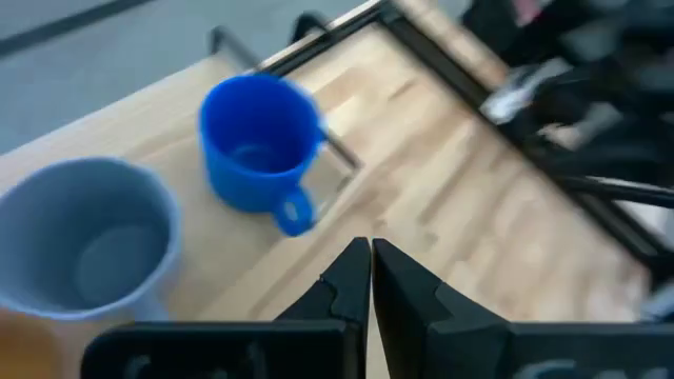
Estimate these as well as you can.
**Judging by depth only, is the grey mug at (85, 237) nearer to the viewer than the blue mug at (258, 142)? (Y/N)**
Y

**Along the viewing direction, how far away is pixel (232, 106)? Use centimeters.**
26.2 cm

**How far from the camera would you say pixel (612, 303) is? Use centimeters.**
58.7 cm

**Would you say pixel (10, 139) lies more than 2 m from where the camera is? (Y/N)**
N

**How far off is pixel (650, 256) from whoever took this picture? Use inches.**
25.4 in

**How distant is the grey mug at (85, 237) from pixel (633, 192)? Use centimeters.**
77.7 cm

